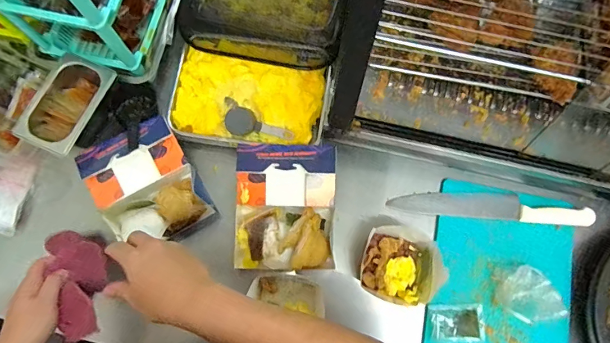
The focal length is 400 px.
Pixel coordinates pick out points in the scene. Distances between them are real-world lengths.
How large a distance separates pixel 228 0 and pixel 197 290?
0.633 meters

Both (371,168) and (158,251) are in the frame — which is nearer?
(158,251)

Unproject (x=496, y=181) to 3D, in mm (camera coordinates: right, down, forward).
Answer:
(366, 19, 767)

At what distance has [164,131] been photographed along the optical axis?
2.406 ft

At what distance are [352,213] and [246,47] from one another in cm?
39.8

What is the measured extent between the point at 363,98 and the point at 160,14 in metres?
0.439

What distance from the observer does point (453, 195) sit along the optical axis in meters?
0.774

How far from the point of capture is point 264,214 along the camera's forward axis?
728 mm

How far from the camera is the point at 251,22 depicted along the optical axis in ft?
2.790

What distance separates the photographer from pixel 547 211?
0.738 m

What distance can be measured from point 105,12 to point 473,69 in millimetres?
616

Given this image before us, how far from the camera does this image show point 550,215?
73.4 cm

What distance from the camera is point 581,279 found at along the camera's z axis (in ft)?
2.362

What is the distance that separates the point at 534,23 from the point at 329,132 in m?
0.362

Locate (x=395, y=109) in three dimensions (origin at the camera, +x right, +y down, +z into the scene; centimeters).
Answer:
(15.3, -10.4, 67.9)

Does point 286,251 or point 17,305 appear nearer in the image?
point 17,305

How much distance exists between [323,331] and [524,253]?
1.580 feet

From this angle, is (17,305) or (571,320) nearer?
(17,305)

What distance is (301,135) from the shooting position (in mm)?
769

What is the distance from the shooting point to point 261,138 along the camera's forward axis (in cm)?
77.2

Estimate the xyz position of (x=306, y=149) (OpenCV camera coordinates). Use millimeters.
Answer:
(4, -39, 713)

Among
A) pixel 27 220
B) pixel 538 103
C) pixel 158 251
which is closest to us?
pixel 158 251

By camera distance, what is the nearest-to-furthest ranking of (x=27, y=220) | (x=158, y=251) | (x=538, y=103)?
(x=158, y=251) < (x=538, y=103) < (x=27, y=220)
